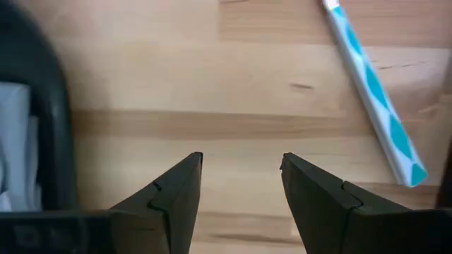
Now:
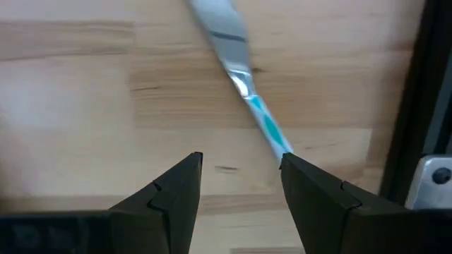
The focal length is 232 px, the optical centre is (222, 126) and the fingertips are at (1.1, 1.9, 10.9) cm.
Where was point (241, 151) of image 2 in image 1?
[318, 68]
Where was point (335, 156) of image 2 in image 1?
[411, 78]
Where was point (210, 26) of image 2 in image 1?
out of view
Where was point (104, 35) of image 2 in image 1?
out of view
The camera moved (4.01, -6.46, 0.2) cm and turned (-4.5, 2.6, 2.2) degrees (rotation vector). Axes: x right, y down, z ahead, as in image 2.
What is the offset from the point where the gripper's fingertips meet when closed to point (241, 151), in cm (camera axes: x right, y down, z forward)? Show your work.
Same point in image 1: (318, 68)
Lens distortion: small
Without the rotation = (318, 68) rotated by (4.5, -2.6, -2.2) degrees = (305, 46)
Disparity in y = 46 - 151 = -105 px
Pixels from centre = 46 - 126 = -80 px
Depth = (focal length · move down - pixels from centre · move ahead) / disparity = (232 · (-6.46) - (-80) · 0.2) / (-105) = (-1498.72 - (-16)) / (-105) = -1482.72 / (-105) = 14.1 cm
Right of the camera = (x - centre x) · depth / focal length = (241 - 222) · 14.1 / 232 = 1.2 cm
Down from the camera = (y - centre y) · depth / focal length = (151 - 126) · 14.1 / 232 = 1.5 cm
From the fingertips = (right, down, depth) - fingertips = (1.2, 1.5, 14.1) - (1.1, 1.9, 10.9) = (0.1, -0.4, 3.2) cm
If I closed now, would that point be between the fingertips? no
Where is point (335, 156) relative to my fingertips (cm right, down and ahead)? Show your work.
Same point in image 1: (411, 78)
Lens distortion: small
Without the rotation = (411, 78) rotated by (4.5, -2.6, -2.2) degrees = (395, 54)
Disparity in y = 54 - 156 = -102 px
Pixels from centre = 54 - 126 = -72 px
Depth = (focal length · move down - pixels from centre · move ahead) / disparity = (232 · (-6.46) - (-72) · 0.2) / (-102) = (-1498.72 - (-14.4)) / (-102) = -1484.32 / (-102) = 14.6 cm
Right of the camera = (x - centre x) · depth / focal length = (335 - 222) · 14.6 / 232 = 7.1 cm
Down from the camera = (y - centre y) · depth / focal length = (156 - 126) · 14.6 / 232 = 1.9 cm
From the fingertips = (right, down, depth) - fingertips = (7.1, 1.9, 14.6) - (1.1, 1.9, 10.9) = (6.0, 0.0, 3.7) cm
If I closed now, would that point be between the fingertips? no
